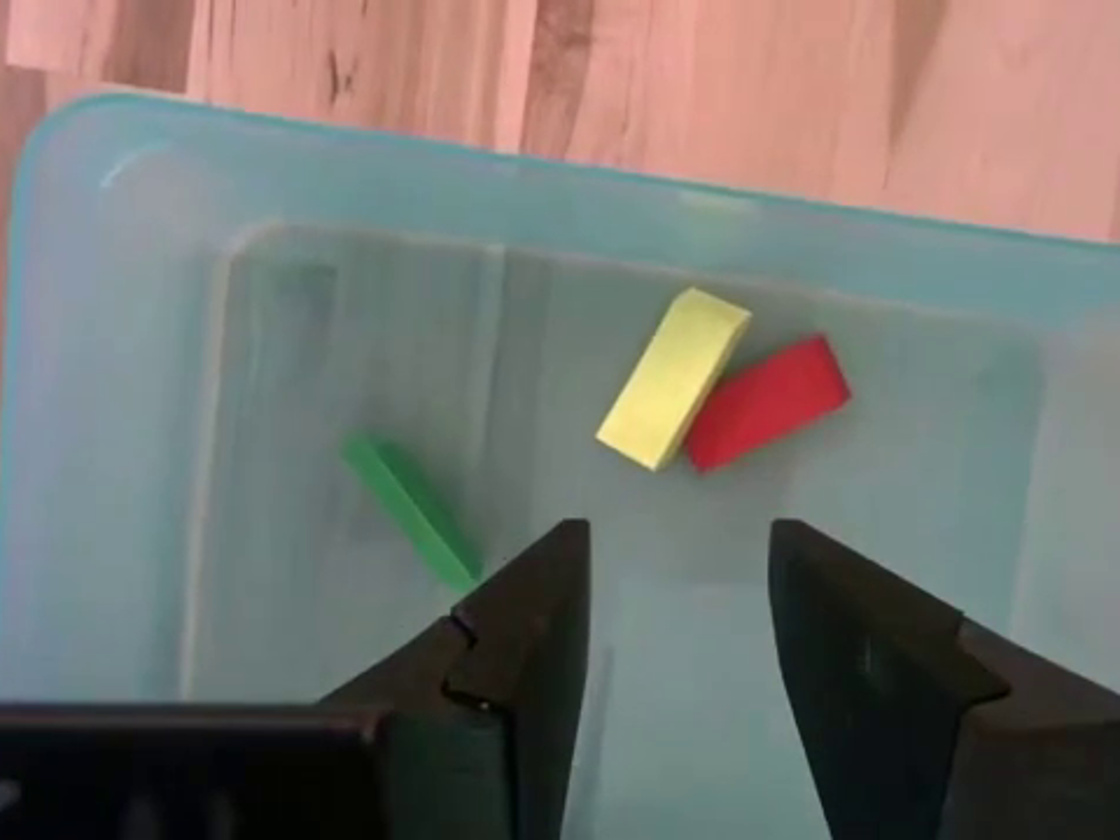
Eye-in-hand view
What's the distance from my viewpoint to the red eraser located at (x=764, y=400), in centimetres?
21.3 cm.
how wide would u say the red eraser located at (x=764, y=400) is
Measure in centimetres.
2.1 cm.
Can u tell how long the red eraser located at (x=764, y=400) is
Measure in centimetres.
4.9 cm.
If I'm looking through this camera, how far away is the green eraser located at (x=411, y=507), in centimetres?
19.1 cm.
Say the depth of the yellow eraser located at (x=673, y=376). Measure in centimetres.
20.3 cm.
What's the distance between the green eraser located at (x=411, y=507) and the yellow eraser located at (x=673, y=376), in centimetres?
7.6 cm.
